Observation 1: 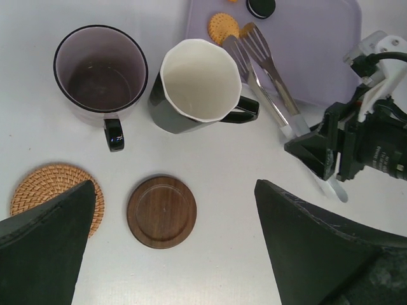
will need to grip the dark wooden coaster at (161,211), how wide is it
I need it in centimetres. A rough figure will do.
9
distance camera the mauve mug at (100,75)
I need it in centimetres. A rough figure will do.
34
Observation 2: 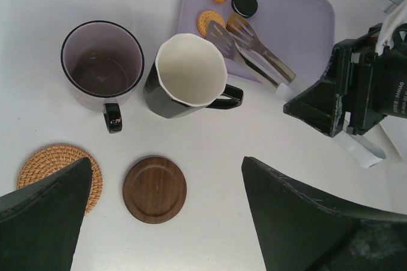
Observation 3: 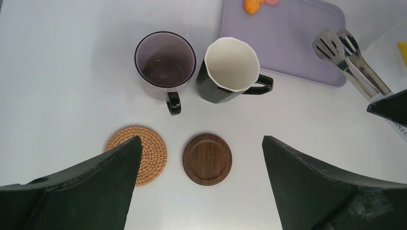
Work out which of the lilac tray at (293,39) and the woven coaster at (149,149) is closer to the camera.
woven coaster
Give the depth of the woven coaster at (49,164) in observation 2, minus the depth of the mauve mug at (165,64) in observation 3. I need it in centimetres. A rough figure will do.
-6
